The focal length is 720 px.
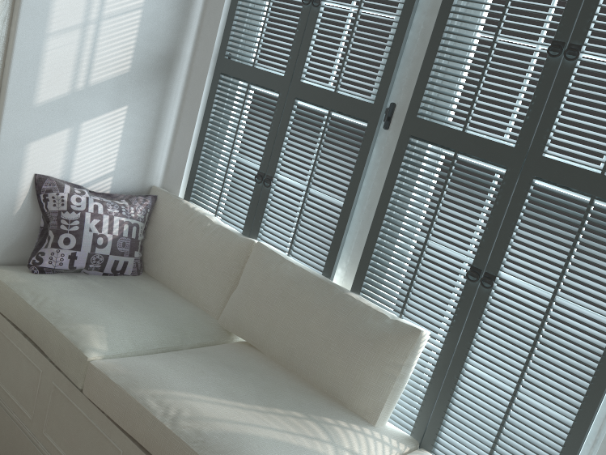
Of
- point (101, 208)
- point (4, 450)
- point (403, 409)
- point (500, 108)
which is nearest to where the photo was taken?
point (500, 108)

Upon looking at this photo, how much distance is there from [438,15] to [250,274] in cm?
109

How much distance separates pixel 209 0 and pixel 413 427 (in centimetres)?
189

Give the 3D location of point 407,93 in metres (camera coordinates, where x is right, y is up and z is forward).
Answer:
(0.34, 0.44, 2.41)

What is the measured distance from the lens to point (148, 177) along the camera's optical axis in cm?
311

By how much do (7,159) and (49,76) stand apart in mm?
342

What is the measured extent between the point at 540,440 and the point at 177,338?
4.01ft

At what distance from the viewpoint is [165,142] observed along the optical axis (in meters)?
3.11

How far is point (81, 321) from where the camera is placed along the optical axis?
237 centimetres

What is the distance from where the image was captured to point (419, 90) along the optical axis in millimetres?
2312

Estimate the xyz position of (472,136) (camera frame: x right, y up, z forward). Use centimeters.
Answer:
(51, 27, 219)

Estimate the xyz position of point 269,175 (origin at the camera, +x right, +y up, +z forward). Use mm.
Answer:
(-130, 198, 2736)

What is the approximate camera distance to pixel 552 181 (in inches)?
80.0

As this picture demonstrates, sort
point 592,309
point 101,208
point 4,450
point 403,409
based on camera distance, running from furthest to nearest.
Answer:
point 101,208 > point 4,450 > point 403,409 > point 592,309

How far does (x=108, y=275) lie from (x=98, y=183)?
391mm

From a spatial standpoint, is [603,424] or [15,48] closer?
[603,424]

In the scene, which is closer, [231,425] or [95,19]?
[231,425]

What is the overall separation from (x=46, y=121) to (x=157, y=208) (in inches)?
23.4

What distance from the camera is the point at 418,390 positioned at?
7.95 ft

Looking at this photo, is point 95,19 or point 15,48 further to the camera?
point 95,19

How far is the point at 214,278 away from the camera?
2.75 meters

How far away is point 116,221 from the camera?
284cm

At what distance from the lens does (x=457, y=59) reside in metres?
2.31
